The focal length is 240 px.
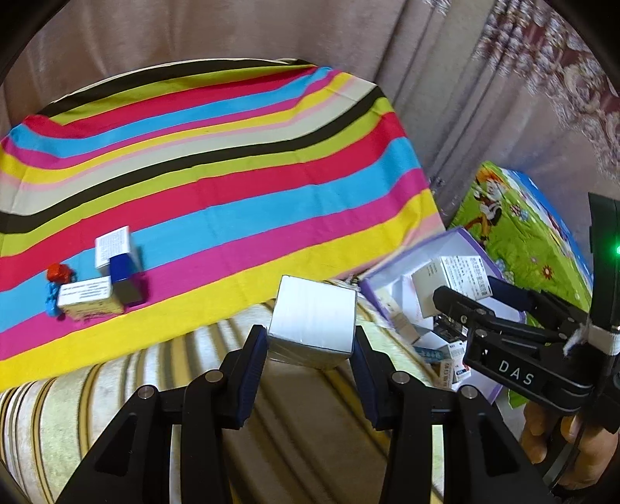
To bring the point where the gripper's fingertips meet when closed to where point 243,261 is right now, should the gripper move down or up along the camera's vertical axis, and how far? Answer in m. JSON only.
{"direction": "up", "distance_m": 0.041}

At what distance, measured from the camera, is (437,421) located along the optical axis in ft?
0.197

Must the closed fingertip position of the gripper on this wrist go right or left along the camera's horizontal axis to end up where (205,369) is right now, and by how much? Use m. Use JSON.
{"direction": "left", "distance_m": 0.060}

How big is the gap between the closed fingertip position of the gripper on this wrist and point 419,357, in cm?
9.6

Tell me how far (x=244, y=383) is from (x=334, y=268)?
0.201m

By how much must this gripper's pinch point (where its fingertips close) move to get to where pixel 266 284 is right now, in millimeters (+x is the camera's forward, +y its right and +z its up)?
(103, -38, 19)

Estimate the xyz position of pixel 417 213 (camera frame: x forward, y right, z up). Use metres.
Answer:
(0.307, 0.158, 0.077)

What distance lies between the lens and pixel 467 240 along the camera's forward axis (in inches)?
14.93

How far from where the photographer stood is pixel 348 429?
10.1 centimetres

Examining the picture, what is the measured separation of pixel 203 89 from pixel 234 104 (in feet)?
0.318

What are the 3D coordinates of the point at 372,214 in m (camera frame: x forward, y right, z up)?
(0.331, 0.096, 0.077)

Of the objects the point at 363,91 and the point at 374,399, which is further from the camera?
the point at 363,91

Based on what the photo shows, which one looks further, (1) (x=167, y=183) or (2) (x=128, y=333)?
(1) (x=167, y=183)

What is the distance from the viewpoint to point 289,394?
0.383 ft

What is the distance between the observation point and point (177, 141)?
357 millimetres

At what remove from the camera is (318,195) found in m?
0.332

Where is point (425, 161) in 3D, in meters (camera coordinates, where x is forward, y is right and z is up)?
(0.904, 0.536, 0.479)

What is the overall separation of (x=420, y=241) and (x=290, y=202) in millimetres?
193

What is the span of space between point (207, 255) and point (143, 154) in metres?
0.277

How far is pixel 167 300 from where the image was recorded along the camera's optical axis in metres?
0.199

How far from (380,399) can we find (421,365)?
10.1 cm

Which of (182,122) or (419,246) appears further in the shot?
(182,122)

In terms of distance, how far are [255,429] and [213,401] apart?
5.1 centimetres

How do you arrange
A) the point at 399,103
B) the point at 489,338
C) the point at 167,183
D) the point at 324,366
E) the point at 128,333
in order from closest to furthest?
the point at 489,338, the point at 324,366, the point at 128,333, the point at 167,183, the point at 399,103

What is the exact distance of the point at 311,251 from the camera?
27.1 cm

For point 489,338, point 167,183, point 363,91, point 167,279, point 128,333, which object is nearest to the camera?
point 489,338

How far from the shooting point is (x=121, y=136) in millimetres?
345
